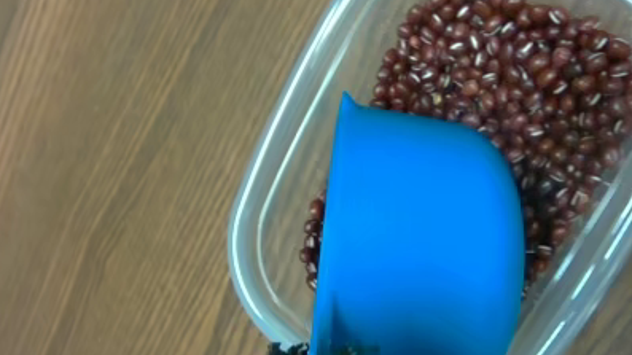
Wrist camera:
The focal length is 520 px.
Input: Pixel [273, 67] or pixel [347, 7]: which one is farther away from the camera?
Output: pixel [273, 67]
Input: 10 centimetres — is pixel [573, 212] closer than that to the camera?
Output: nope
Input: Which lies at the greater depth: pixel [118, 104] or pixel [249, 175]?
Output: pixel [118, 104]
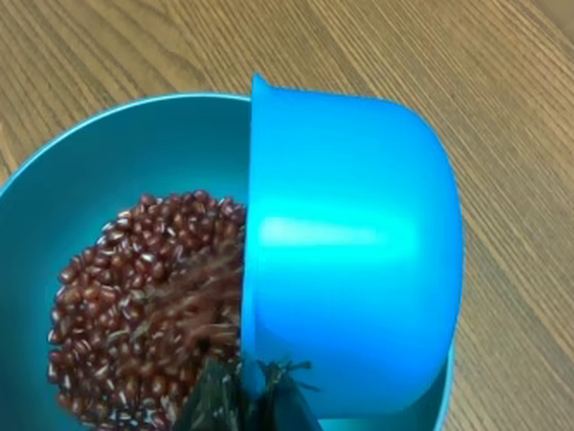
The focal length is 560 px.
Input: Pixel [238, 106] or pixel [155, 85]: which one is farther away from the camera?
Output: pixel [155, 85]
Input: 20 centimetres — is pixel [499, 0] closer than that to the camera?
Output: nope
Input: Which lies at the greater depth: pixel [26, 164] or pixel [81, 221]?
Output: pixel [81, 221]
